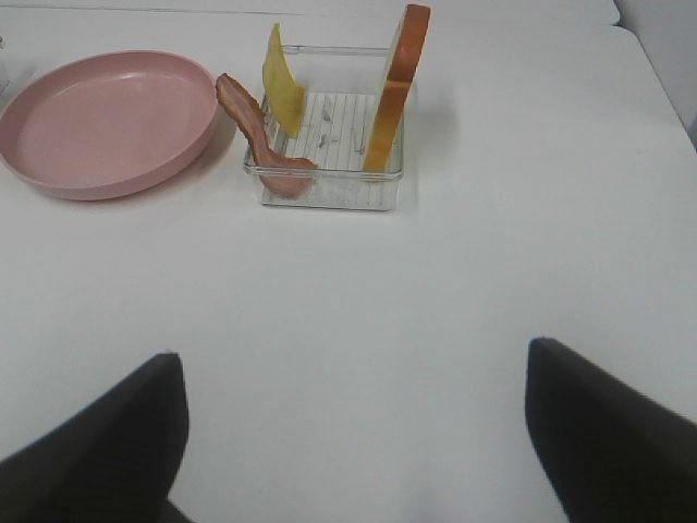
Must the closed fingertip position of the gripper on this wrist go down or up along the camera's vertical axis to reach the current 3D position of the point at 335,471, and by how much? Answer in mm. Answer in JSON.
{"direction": "down", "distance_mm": 110}

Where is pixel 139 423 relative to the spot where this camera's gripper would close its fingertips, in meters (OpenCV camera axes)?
(-0.036, 0.000, -0.025)

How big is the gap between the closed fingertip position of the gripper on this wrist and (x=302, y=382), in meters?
0.264

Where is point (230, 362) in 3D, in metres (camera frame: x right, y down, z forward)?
(-0.083, 0.086, 0.385)

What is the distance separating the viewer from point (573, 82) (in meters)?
0.595

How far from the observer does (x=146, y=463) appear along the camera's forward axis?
0.098m

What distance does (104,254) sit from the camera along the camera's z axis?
17.72 inches

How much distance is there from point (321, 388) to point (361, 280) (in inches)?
3.71

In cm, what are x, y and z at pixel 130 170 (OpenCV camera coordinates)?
(-20.1, -6.5, 50.4)

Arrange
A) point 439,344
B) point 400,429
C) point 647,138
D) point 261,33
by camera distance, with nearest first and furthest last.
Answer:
point 400,429 → point 439,344 → point 647,138 → point 261,33

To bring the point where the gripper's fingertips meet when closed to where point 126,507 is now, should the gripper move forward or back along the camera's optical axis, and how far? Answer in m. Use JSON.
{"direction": "back", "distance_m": 0.030}

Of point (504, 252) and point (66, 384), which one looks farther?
point (504, 252)

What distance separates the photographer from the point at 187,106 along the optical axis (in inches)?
22.12

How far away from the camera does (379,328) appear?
0.401 metres

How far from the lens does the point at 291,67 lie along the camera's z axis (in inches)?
22.49

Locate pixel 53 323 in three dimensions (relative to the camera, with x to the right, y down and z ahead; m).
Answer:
(-0.218, 0.061, 0.408)

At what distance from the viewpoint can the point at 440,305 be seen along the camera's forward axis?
0.413 m

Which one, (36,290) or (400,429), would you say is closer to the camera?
(400,429)

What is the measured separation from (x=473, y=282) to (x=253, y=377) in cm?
18.2

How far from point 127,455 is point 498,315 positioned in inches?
13.77

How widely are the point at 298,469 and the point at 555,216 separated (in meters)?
0.296

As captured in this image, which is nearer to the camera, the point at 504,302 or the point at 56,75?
the point at 504,302

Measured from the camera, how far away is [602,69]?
2.004 feet

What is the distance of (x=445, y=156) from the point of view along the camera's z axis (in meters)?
0.521

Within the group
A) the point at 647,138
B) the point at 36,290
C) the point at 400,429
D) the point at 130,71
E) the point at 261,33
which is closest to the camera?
the point at 400,429

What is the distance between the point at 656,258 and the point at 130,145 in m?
0.477

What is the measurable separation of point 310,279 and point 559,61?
0.403m
